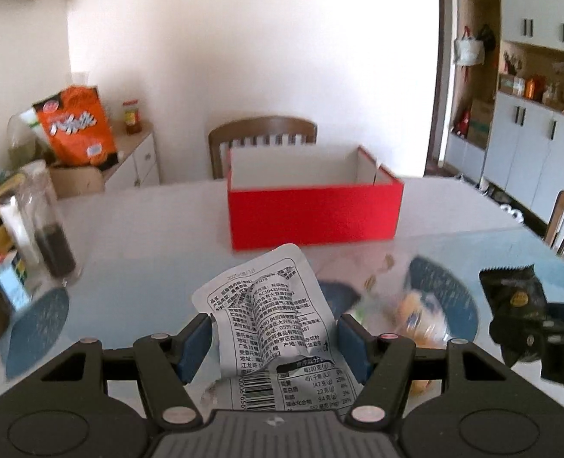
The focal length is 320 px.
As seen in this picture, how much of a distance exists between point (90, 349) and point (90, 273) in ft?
1.472

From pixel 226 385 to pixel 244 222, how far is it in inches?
14.27

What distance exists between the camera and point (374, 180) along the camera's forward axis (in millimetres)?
596

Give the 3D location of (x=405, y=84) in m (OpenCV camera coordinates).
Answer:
(0.556, -0.659, 1.280)

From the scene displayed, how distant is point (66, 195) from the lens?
0.706m

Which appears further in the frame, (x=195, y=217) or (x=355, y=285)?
(x=195, y=217)

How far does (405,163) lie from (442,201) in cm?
88.8

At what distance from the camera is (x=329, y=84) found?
1257 mm

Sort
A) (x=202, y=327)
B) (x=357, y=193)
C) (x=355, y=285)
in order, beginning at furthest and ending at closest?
(x=357, y=193), (x=355, y=285), (x=202, y=327)

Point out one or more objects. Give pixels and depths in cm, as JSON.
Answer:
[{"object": "pale glossy worktop", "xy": [140, 232], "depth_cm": 55.7}, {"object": "crinkled white foil snack pouch", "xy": [272, 330], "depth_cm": 13.4}, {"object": "open red cardboard box", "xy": [314, 212], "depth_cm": 48.4}]

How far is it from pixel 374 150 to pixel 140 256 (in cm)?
122.7

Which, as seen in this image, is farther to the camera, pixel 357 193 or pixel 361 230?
pixel 361 230

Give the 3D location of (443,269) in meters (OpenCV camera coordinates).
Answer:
(0.259, 0.062, 0.467)

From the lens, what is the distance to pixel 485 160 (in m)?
2.379

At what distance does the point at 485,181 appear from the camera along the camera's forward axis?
2.469m

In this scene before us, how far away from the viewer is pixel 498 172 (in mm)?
2249

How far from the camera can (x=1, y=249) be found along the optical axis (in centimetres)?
43.2

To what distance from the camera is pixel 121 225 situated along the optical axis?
581mm
